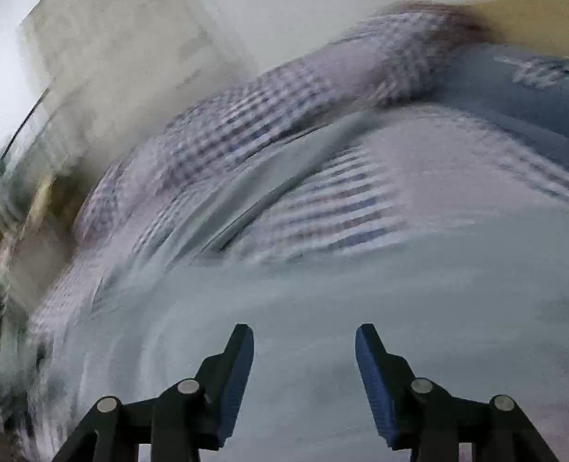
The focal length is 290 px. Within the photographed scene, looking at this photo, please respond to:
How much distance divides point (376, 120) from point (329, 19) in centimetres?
65.0

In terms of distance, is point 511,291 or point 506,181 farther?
point 506,181

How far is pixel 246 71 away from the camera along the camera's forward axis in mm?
1250

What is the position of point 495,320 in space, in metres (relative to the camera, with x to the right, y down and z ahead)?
(0.211, 0.086, 0.222)

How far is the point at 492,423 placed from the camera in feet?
0.155

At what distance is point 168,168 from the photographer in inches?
38.84

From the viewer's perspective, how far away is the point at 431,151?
0.584 metres

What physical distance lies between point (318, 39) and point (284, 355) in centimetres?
133.3

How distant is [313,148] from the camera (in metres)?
0.800

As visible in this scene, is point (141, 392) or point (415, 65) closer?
point (141, 392)

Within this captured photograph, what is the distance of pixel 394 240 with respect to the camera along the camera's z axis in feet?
1.298

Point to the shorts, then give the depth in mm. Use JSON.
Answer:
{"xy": [380, 288], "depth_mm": 321}

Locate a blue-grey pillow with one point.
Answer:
(553, 120)

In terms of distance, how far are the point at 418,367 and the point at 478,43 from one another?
3.476ft

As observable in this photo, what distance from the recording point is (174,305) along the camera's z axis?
1.404ft

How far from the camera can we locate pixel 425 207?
0.432 metres

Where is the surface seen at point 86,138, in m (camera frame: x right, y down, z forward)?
(-1.258, -0.617, 1.451)

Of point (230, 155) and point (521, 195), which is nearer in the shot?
point (521, 195)

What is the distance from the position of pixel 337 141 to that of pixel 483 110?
0.440 m
